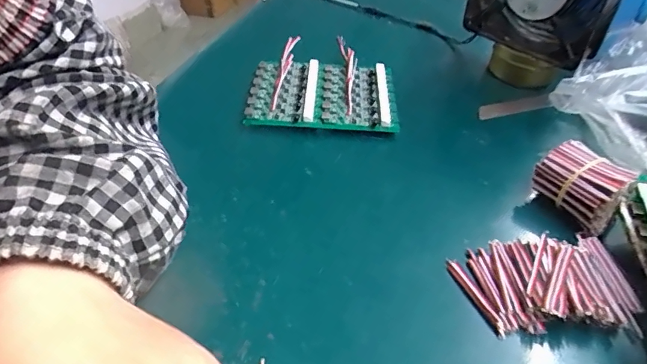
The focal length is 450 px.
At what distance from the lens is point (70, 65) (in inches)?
10.39

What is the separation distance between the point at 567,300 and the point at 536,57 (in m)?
0.255

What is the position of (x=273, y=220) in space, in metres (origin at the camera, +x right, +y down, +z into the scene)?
(-0.033, 0.025, 0.298)

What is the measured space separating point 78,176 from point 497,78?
388mm

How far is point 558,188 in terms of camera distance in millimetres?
298

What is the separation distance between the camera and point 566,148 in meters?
0.302

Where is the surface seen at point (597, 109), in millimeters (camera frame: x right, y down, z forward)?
(217, -58, 361)

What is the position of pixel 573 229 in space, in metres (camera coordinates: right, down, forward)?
(0.160, 0.030, 0.291)

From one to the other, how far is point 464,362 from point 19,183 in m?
0.220

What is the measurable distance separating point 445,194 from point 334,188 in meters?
0.082

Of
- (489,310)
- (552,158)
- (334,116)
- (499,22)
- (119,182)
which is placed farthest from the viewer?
(499,22)

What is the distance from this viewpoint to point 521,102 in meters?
0.409

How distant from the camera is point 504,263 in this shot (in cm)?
26.6

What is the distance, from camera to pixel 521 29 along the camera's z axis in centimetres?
42.8

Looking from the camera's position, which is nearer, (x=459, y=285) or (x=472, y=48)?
(x=459, y=285)

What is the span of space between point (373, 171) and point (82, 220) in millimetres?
202

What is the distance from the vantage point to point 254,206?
1.008 feet

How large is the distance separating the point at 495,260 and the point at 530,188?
0.231ft

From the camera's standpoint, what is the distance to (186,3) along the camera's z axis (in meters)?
2.230

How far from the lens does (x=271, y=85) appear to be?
0.408 metres

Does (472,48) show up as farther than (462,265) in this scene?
Yes

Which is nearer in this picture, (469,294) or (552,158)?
(469,294)

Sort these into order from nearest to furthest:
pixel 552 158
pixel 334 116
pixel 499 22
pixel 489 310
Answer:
pixel 489 310 → pixel 552 158 → pixel 334 116 → pixel 499 22
